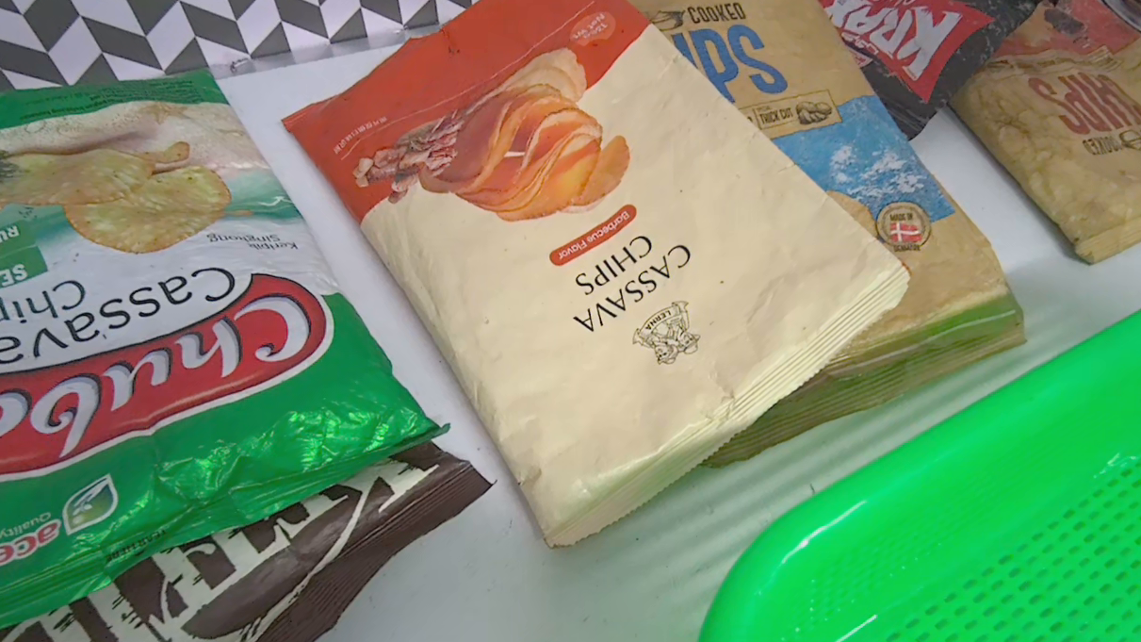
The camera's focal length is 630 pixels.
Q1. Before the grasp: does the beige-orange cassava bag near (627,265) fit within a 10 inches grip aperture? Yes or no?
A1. Yes.

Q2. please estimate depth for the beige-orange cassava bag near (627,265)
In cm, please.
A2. 31.2 centimeters, roughly.

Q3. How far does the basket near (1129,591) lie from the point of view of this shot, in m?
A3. Depth: 0.300 meters.

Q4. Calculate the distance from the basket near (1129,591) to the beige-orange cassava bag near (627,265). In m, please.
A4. Close to 0.277 meters.

